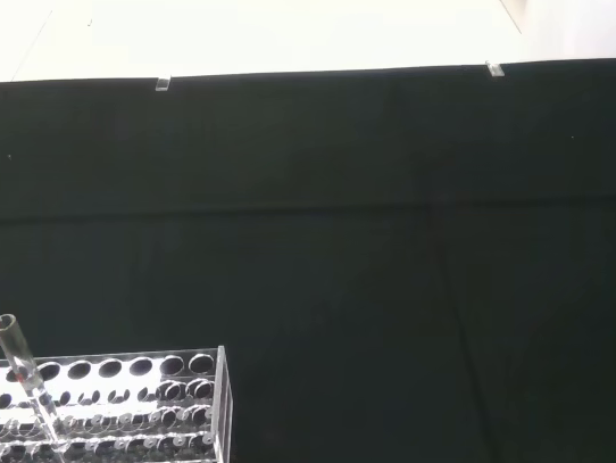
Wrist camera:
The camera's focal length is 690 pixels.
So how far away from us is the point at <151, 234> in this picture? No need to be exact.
The camera sees the point at <151, 234> at a depth of 0.77m.
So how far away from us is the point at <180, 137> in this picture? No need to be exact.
The camera sees the point at <180, 137> at a depth of 0.93m.
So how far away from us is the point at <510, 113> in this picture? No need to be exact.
The camera sees the point at <510, 113> at a depth of 0.96m.
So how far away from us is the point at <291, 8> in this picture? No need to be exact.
The camera sees the point at <291, 8> at a depth of 2.19m.
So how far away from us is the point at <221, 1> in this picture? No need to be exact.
The camera sees the point at <221, 1> at a depth of 2.24m.
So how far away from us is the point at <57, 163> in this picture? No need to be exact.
The camera sees the point at <57, 163> at a depth of 0.88m.
